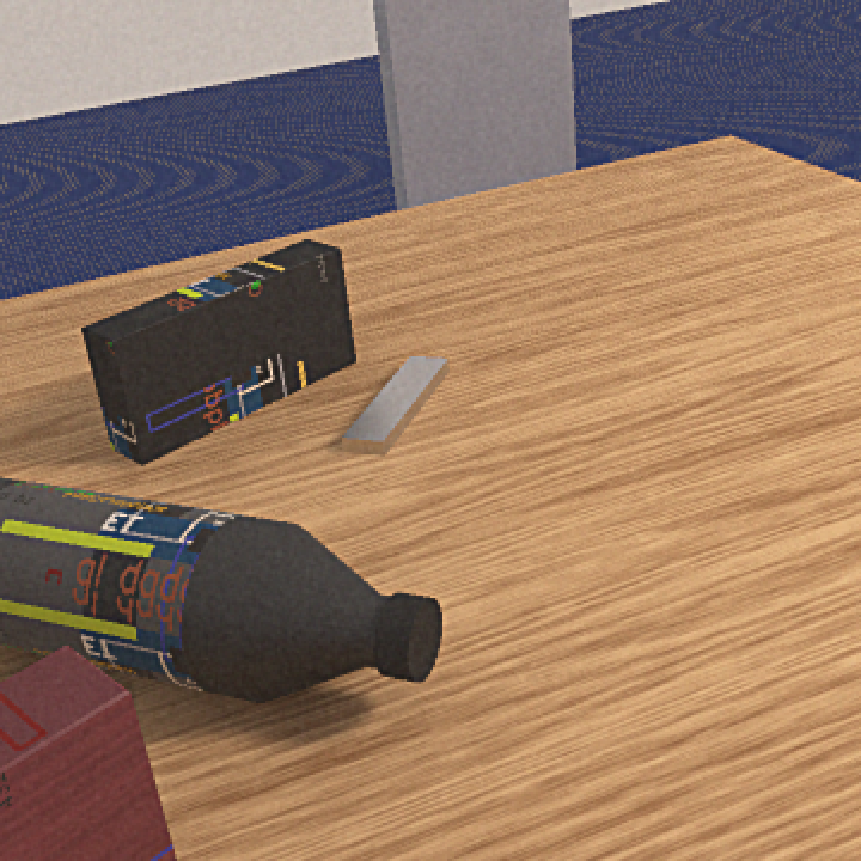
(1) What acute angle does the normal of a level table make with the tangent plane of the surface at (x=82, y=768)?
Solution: 0 degrees
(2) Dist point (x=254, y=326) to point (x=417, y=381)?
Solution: 9 centimeters
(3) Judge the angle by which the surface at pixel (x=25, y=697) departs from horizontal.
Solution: 0 degrees
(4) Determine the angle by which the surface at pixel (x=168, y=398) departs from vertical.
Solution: 0 degrees
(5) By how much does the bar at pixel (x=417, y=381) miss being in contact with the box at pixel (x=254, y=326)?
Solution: 4 centimeters
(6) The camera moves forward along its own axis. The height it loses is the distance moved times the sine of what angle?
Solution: 28 degrees
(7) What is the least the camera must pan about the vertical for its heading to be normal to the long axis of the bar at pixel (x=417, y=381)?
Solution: 69 degrees
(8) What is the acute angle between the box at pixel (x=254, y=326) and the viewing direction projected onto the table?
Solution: 49 degrees
